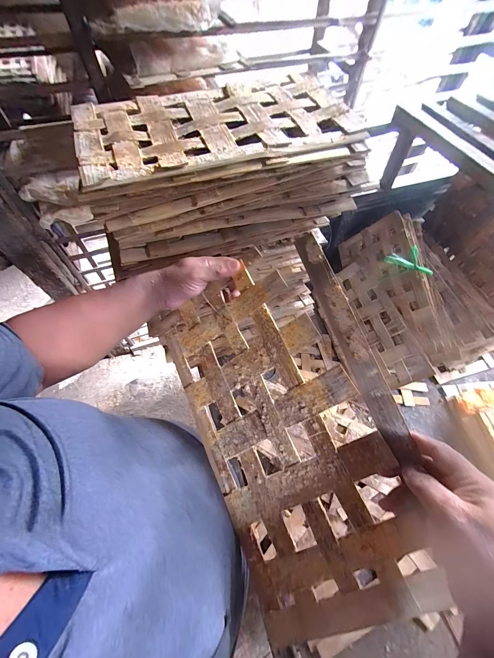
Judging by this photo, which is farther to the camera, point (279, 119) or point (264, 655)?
point (264, 655)

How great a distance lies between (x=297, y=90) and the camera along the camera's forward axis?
1.545ft

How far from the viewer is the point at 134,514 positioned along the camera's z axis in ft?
0.743

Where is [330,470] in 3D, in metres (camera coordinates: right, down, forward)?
(0.100, 0.168, 0.313)

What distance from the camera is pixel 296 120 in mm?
435

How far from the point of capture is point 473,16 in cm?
108.1

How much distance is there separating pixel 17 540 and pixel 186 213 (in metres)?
0.418

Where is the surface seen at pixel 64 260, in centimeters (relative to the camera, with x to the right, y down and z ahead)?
(-75.6, -28.4, 109.3)

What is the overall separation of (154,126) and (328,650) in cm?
108.6

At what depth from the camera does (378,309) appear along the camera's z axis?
33.90 inches

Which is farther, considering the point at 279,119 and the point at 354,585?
the point at 279,119

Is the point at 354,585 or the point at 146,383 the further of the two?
the point at 146,383

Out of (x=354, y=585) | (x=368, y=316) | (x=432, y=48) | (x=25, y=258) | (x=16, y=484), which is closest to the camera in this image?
(x=16, y=484)

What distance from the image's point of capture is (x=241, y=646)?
1.045 m

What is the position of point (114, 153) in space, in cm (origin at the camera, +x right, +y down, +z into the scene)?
(-19.6, -26.0, 39.1)

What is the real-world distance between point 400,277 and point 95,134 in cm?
85.9

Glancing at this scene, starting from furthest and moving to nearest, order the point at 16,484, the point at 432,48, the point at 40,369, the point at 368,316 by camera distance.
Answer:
1. the point at 432,48
2. the point at 368,316
3. the point at 40,369
4. the point at 16,484

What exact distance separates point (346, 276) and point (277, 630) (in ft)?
2.981

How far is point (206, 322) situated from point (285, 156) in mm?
280

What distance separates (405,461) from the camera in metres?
0.282

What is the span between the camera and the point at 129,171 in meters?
0.373

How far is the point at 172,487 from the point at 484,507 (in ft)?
0.930

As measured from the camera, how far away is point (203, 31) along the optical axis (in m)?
0.655
